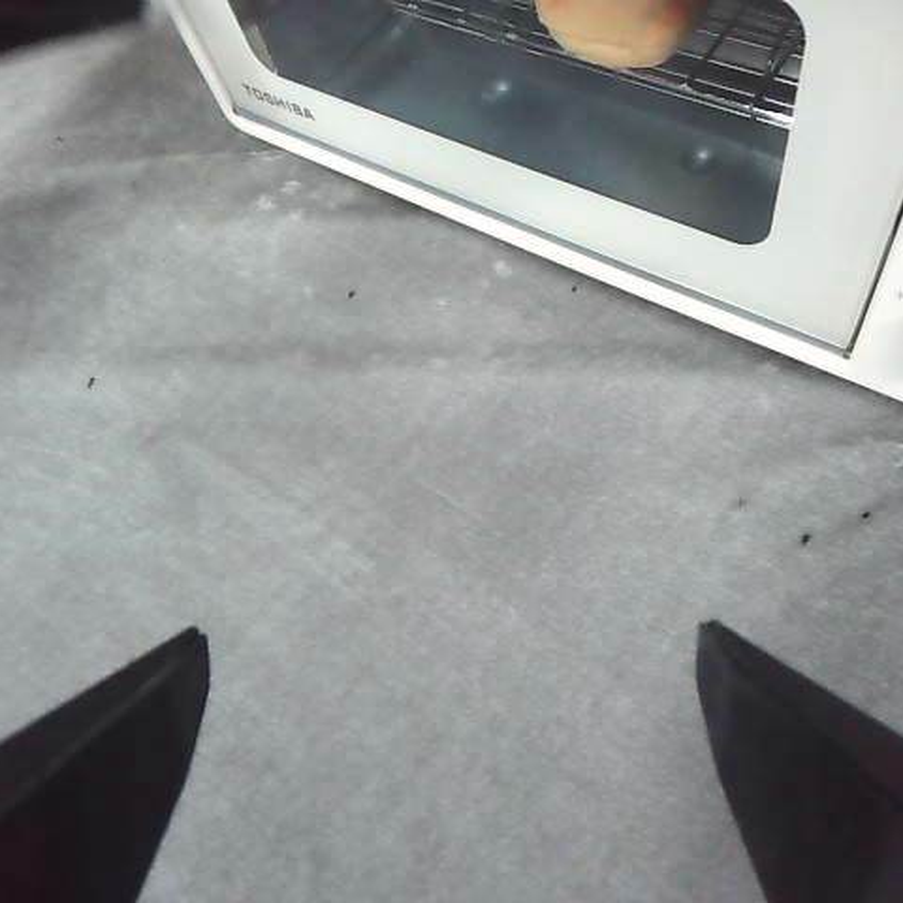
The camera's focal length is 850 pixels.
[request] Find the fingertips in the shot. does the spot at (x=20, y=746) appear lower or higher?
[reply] lower
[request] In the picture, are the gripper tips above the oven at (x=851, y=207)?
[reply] no
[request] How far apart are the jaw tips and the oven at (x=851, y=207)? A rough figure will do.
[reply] 179 mm
